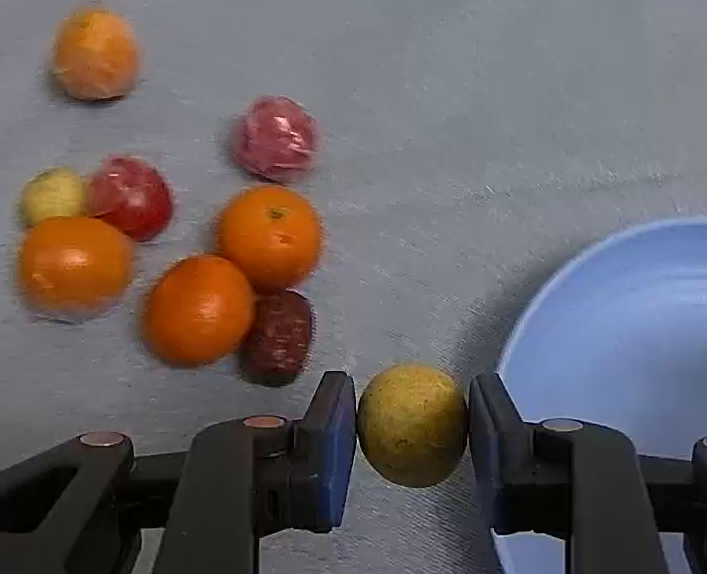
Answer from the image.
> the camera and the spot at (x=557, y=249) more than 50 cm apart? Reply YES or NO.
NO.
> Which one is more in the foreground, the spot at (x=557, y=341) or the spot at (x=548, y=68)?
spot at (x=557, y=341)
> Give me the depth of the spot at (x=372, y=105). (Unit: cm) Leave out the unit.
31.8
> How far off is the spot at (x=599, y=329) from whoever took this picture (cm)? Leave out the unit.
25.9
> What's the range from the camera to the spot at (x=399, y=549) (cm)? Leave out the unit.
22.6
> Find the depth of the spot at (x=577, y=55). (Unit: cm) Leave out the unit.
34.2
